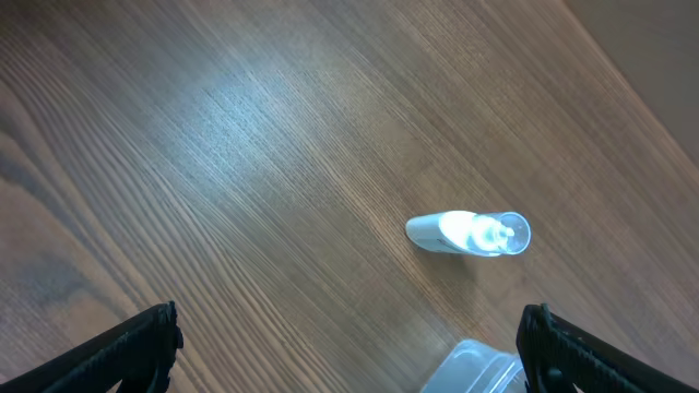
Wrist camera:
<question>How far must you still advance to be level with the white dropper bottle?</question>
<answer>6.7 in</answer>
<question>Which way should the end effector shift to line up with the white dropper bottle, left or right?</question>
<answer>right</answer>
